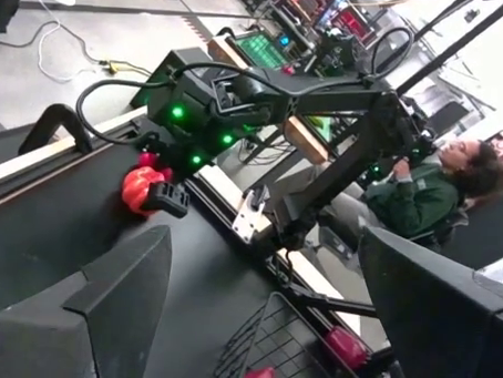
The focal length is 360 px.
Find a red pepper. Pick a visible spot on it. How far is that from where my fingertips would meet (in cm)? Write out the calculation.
Where the fingertips would meet: at (270, 244), depth ≈ 11.0 cm
Red pepper: at (142, 176), depth ≈ 55.8 cm
Forward = object depth - fingertip depth = 55.8 - 11.0 = 44.8 cm
Right of the fingertips ≈ -15.7 cm
Down from the fingertips ≈ -2.7 cm
Distance = √(forward² + right² + down²) = √(44.8² + (-15.7)² + (-2.7)²) = 47.5 cm
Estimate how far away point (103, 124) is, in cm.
68.0
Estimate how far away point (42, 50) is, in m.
2.069
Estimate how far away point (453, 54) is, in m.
1.538
